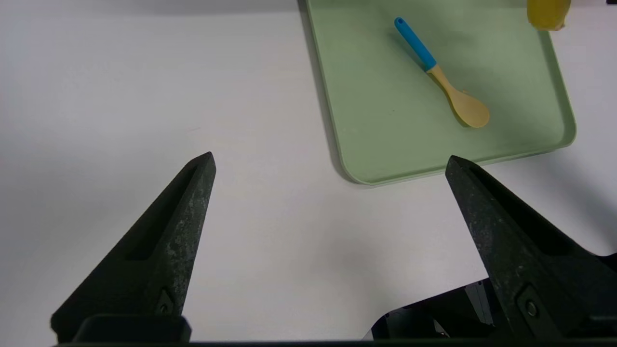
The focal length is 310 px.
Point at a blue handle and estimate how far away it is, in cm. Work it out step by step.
Pixel: (403, 28)
Opposite edges: (398, 17), (432, 68)
Span in the image = √((432 - 398)² + (68 - 17)²) = 61 px
Physical span ≈ 7.6 cm
Distance from the camera = focal length × physical span / span in the image = 310 × 7.6 / 61 = 38.6 cm
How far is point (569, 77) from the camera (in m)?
0.480
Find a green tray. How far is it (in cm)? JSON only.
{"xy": [399, 130], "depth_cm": 38.2}
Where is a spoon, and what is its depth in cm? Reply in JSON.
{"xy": [470, 109], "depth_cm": 40.6}
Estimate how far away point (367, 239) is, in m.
0.351
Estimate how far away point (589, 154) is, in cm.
46.3
